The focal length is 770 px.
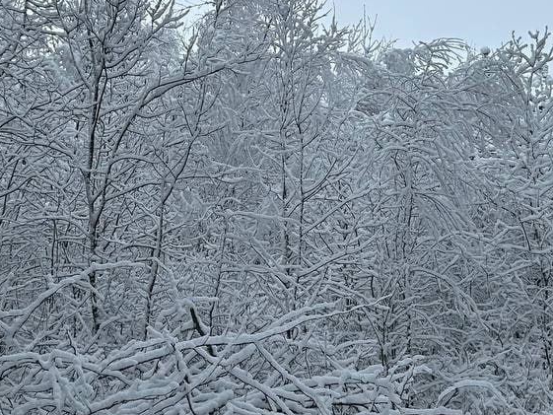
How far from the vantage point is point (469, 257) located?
10205 millimetres

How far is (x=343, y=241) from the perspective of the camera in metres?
8.35

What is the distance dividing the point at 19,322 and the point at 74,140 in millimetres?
2743

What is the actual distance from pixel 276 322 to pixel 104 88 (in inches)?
106

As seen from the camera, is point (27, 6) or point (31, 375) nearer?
point (31, 375)

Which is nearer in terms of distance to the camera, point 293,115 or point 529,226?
point 293,115

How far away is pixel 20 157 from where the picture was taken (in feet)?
22.7

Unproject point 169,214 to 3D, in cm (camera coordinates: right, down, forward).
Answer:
(-101, 6, 712)

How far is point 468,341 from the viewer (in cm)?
1006

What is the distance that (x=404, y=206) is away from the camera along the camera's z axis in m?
9.80

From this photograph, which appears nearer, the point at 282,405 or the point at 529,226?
the point at 282,405

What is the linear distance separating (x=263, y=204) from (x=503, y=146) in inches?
178

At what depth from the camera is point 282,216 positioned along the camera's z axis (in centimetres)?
808

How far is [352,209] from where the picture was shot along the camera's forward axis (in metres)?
8.88

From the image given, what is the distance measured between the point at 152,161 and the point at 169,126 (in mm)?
1209

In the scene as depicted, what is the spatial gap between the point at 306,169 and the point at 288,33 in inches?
61.2

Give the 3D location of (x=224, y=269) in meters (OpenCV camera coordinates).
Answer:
(-0.50, 0.57, 7.27)

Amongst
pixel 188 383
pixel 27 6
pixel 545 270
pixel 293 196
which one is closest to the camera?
pixel 188 383

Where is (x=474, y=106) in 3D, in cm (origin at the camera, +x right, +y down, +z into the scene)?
(279, -145, 1120)

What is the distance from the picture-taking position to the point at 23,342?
5.63m

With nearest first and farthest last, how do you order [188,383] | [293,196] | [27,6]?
[188,383] → [27,6] → [293,196]

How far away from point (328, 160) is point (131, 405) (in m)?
4.99

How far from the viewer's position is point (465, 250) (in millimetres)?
10065
